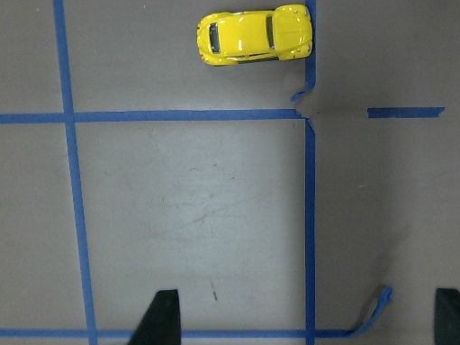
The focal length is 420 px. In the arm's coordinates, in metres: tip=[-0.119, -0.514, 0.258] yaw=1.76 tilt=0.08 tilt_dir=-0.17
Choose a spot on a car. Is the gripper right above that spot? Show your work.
Car: at (249, 36)
Where the gripper would land: (296, 153)
Error right in the image ≈ -0.043 m
Error up in the image ≈ 0.113 m
Image right, in the arm's axes = (cos(yaw), sin(yaw)) = (cos(1.76), sin(1.76)) = (-0.188, 0.982)
Image up, in the arm's axes = (-sin(yaw), cos(yaw)) = (-0.982, -0.188)
Move = error right · image right + error up · image up = -0.043 · (-0.188, 0.982) + 0.113 · (-0.982, -0.188) = (-0.103, -0.063) m
New position = tip + move = (-0.119, -0.514) + (-0.103, -0.063) = (-0.222, -0.577) m
Distance to move = √((-0.103)² + (-0.063)²) = 0.121 m
Lined up (within 0.02 m)? 0.121 ≥ 0.02, so no
